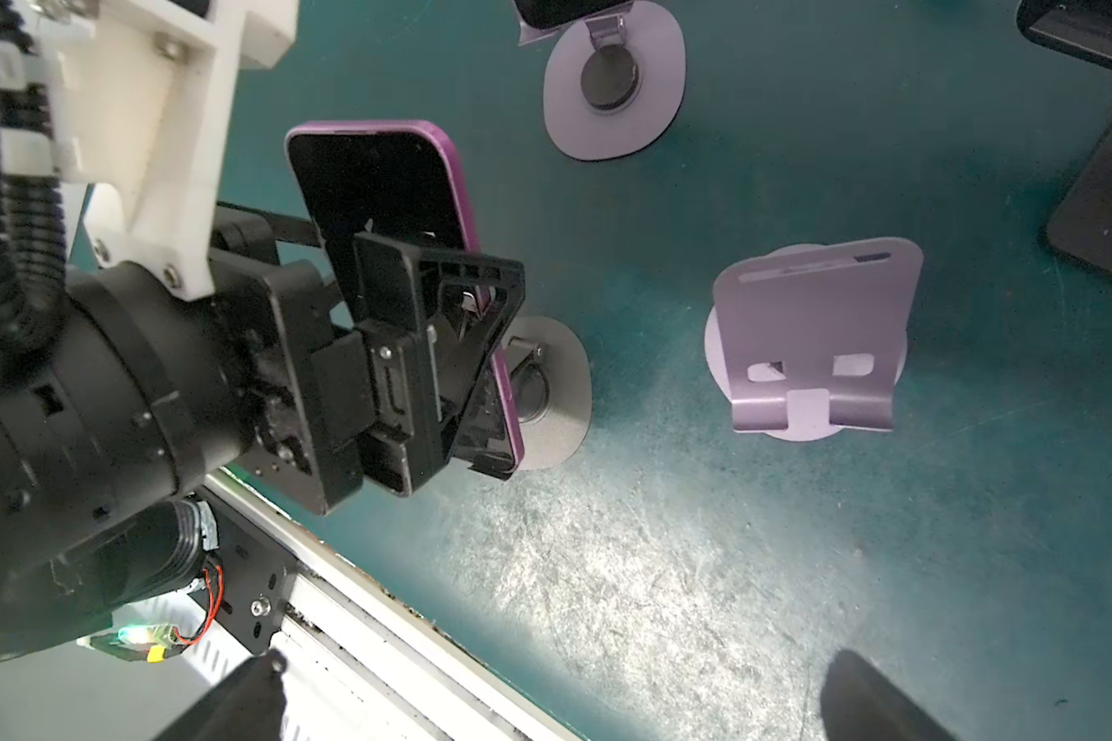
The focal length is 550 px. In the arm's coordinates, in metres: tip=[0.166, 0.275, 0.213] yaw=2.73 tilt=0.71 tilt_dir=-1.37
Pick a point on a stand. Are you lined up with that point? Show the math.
Stand: pixel (556, 389)
Spot straight below the gripper: (728, 515)
Offset right in the image: about -0.090 m
Offset up in the image: about 0.060 m
Image right, in the arm's axes = (cos(yaw), sin(yaw)) = (cos(2.73), sin(2.73)) = (-0.916, 0.400)
Image up, in the arm's axes = (-sin(yaw), cos(yaw)) = (-0.400, -0.916)
Move = offset right * image right + offset up * image up = -0.090 * (-0.916, 0.400) + 0.060 * (-0.400, -0.916) = (0.058, -0.091) m
New position = tip + move = (0.166, 0.275) + (0.058, -0.091) = (0.224, 0.184) m
Distance to move = sqrt(0.058^2 + (-0.091)^2) = 0.108 m
Lined up (within 0.02 m)? 0.108 >= 0.02, so no
